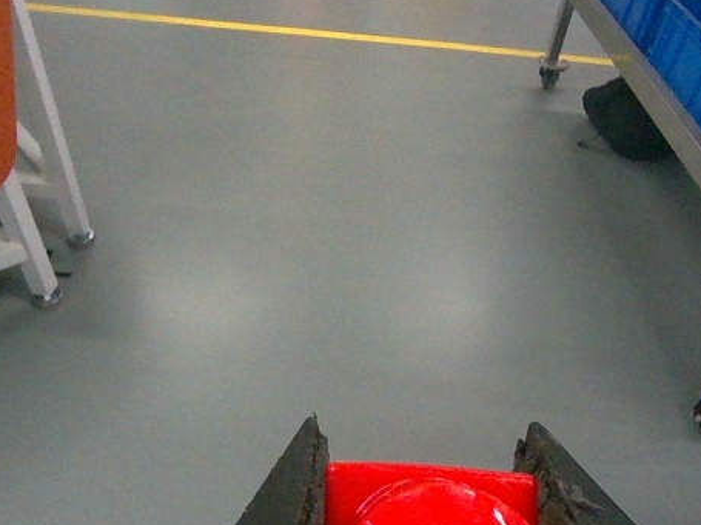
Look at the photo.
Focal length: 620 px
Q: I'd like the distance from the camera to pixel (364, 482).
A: 8.8cm
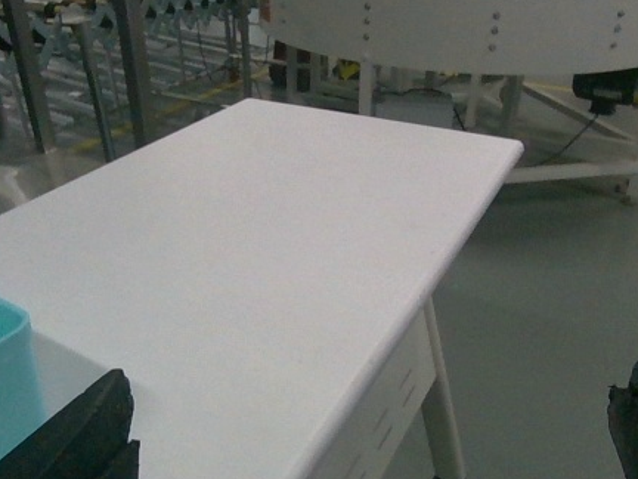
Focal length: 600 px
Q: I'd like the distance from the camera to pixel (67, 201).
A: 72.9cm
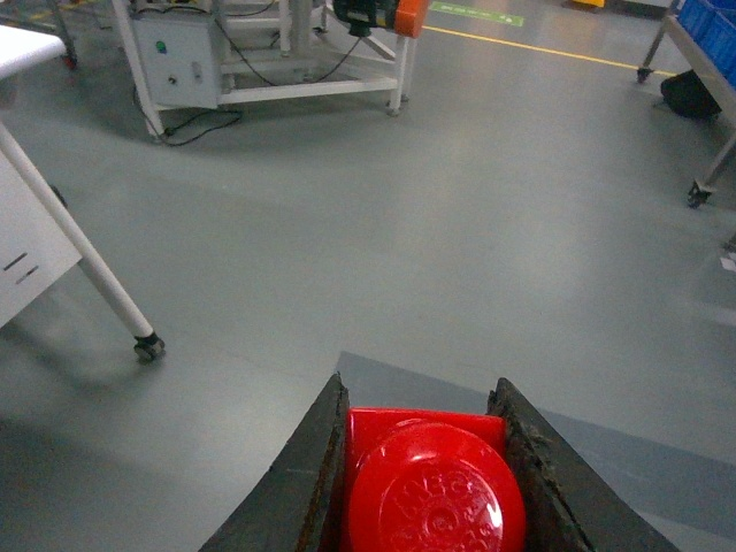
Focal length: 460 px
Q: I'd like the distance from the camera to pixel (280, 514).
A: 6.3cm
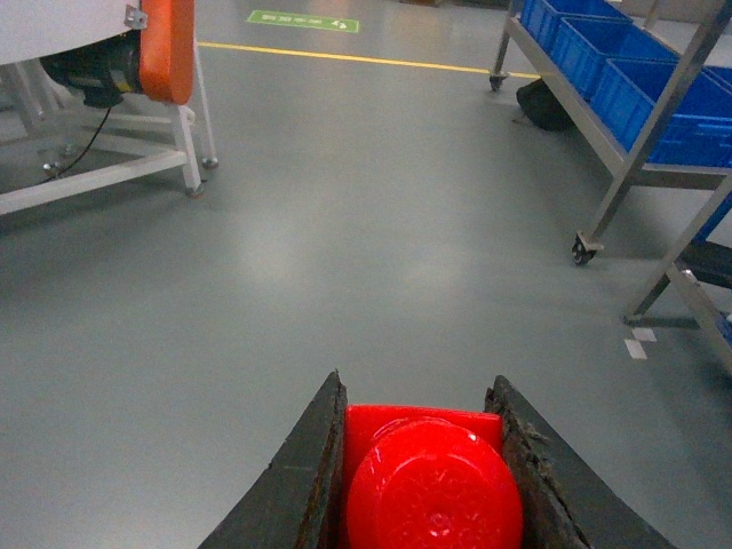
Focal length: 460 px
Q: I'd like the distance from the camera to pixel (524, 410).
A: 8.0cm
